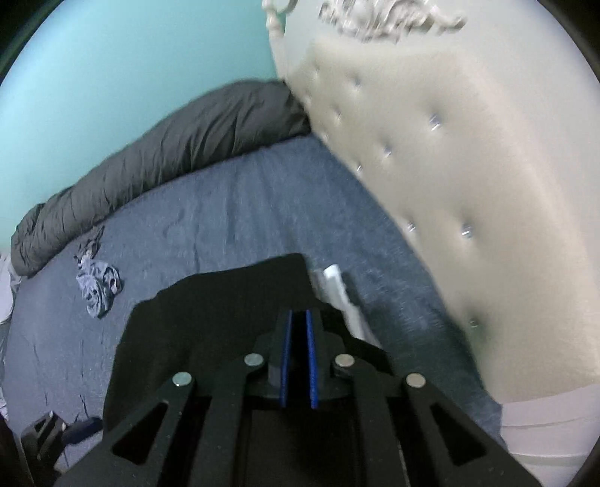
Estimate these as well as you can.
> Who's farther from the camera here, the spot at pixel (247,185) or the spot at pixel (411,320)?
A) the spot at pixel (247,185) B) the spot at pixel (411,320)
A
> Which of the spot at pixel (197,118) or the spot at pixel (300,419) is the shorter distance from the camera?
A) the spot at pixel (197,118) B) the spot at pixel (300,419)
B
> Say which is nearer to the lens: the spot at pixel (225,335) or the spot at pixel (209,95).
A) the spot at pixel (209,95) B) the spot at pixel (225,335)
B
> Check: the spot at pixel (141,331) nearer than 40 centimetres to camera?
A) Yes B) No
A
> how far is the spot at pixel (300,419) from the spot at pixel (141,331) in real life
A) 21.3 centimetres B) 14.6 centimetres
B
